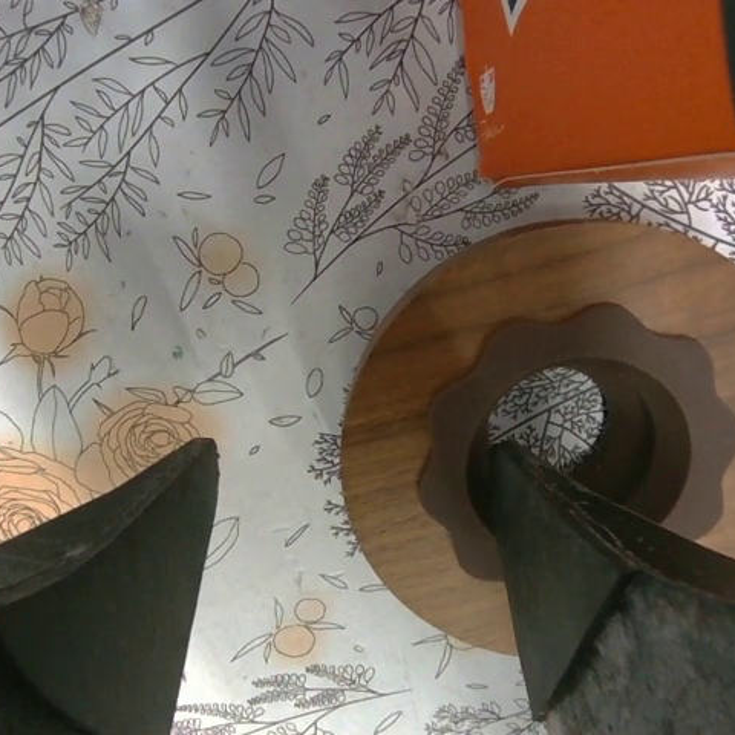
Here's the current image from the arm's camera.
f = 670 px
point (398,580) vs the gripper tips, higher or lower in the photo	lower
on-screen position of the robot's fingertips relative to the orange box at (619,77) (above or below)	below
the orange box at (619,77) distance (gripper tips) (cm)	9.5
